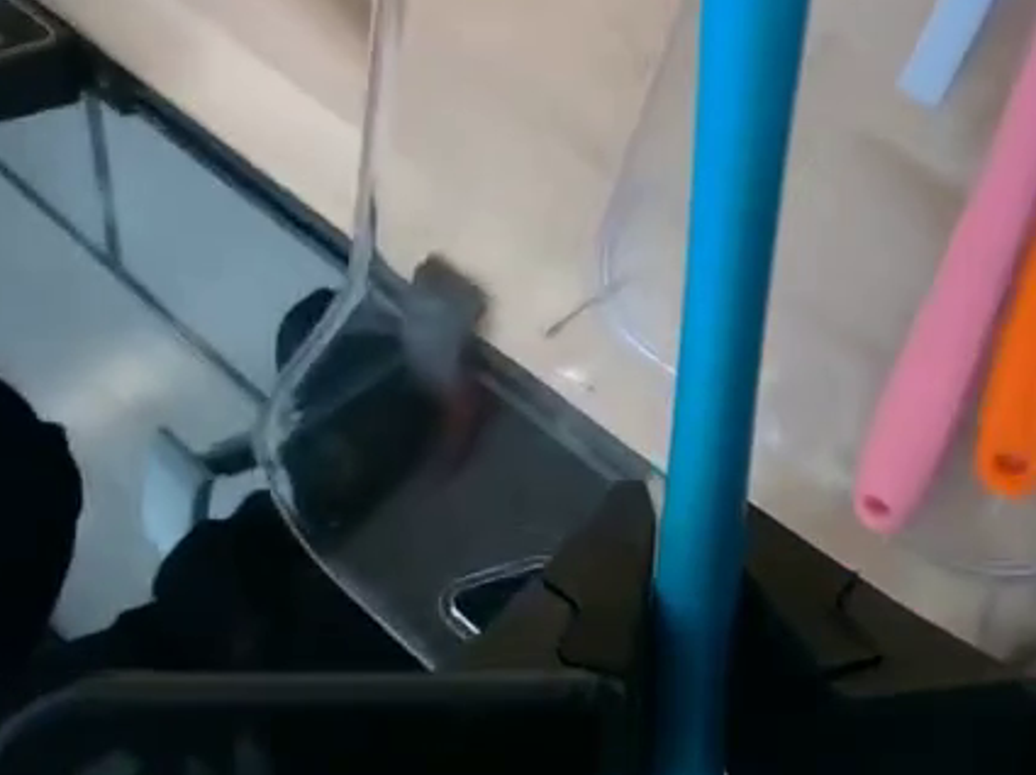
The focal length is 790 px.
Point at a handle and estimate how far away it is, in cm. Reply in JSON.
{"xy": [915, 410], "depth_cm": 18.5}
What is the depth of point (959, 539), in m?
0.208
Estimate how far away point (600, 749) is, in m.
0.035
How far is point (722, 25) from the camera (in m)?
0.057
